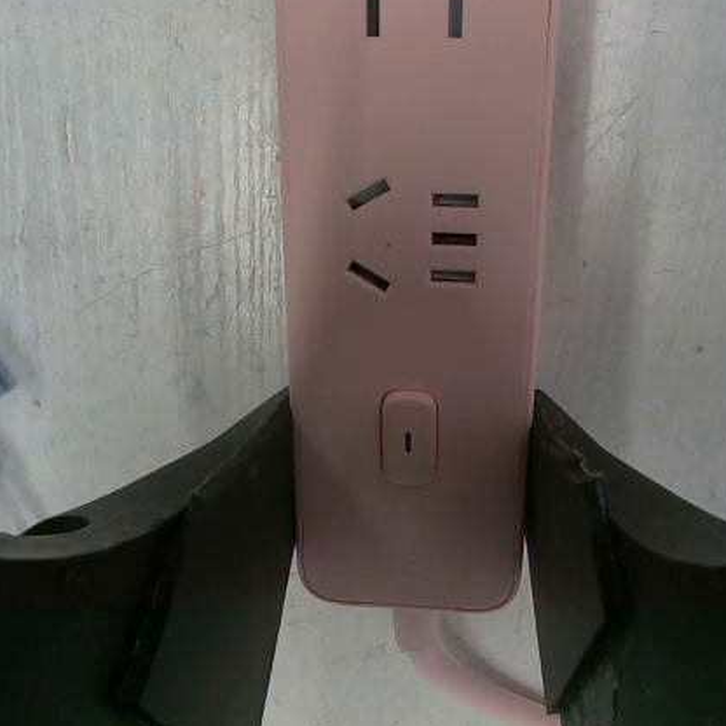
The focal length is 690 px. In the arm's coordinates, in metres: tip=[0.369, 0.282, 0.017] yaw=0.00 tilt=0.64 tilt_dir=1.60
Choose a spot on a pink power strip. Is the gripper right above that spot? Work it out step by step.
Pink power strip: at (417, 6)
Going straight down, the gripper lands at: (414, 402)
Error right in the picture ≈ 0.003 m
Error up in the picture ≈ 0.074 m
Picture right, in the arm's axes = (cos(yaw), sin(yaw)) = (cos(0.00), sin(0.00)) = (1.000, 0.000)
Picture up, in the arm's axes = (-sin(yaw), cos(yaw)) = (0.000, 1.000)
Move = error right · picture right + error up · picture up = 0.003 · (1.000, 0.000) + 0.074 · (0.000, 1.000) = (0.003, 0.074) m
Goal = tip + move = (0.369, 0.282) + (0.003, 0.074) = (0.372, 0.356) m
Length of the move = √(0.003² + 0.074²) = 0.074 m
Lined up (within 0.02 m)? 0.074 ≥ 0.02, so no
